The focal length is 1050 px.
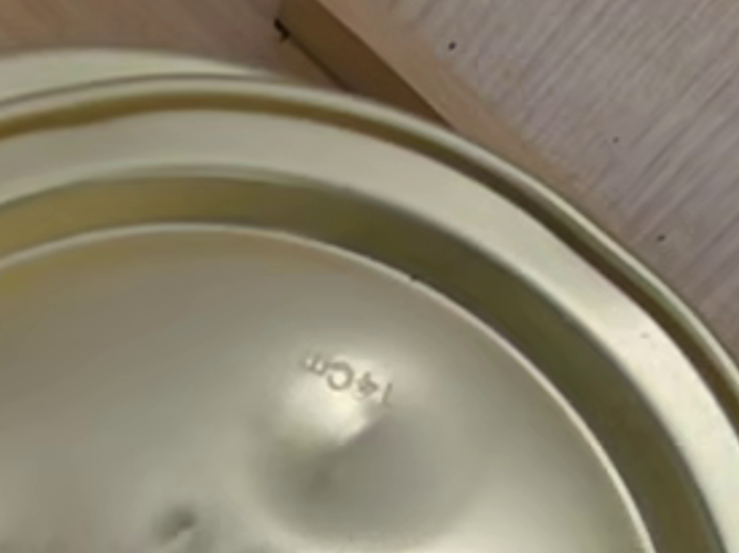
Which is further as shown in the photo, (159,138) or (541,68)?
(541,68)

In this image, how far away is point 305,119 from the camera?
0.14m

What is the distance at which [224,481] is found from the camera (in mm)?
137

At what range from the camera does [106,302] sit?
14.0cm

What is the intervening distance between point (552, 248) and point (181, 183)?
50 mm

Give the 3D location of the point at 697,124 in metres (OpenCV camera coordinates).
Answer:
(0.067, -0.031, 0.227)

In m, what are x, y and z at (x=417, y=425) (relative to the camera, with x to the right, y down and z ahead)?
(0.006, 0.020, 0.142)

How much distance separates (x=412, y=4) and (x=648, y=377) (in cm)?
10.6

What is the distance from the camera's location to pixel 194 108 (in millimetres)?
140

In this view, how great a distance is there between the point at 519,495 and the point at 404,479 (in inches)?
0.62

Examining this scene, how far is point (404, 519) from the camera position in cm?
13.9

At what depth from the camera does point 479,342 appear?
14.5 centimetres

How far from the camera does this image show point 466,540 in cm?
14.0

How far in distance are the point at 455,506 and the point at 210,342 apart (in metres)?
0.04

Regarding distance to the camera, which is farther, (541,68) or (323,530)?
(541,68)

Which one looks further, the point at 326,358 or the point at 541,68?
the point at 541,68

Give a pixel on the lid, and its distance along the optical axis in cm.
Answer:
(423,428), 14.2 cm

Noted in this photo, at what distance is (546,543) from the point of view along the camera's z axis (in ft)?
0.46
